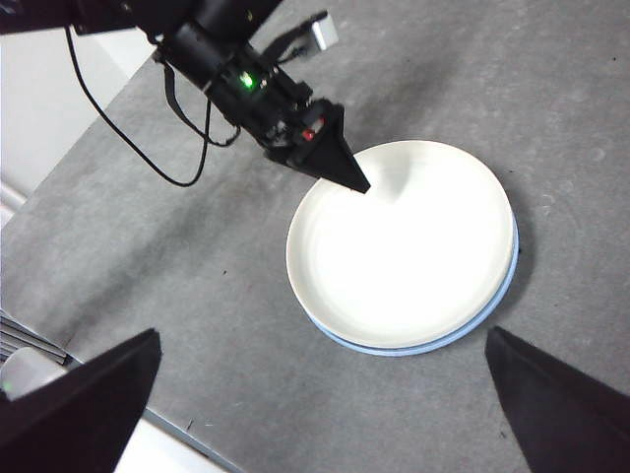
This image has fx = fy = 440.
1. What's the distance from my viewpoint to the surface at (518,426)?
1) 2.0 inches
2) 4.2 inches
2) 4.2 inches
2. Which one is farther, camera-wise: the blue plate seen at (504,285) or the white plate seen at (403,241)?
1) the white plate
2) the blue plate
1) the white plate
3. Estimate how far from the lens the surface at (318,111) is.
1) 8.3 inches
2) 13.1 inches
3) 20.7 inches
2) 13.1 inches
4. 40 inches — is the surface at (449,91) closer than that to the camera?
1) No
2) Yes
2) Yes
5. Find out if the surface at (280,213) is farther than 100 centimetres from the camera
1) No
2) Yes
1) No
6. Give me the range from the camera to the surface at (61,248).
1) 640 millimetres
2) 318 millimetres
1) 640 millimetres
